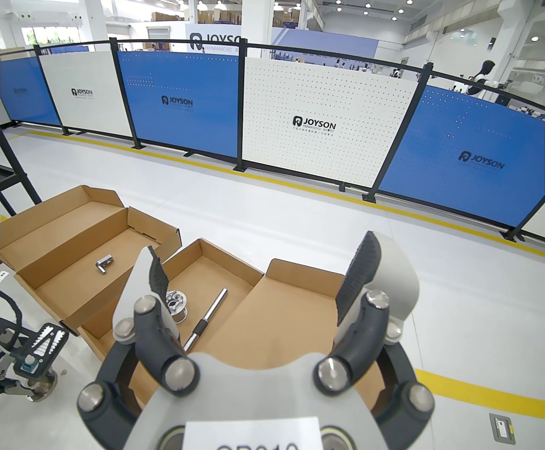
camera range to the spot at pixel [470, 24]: 3.39 m
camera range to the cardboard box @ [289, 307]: 0.41 m
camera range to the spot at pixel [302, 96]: 1.47 m
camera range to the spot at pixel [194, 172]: 1.79 m
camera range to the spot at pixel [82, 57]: 1.81 m
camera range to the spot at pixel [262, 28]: 3.22 m
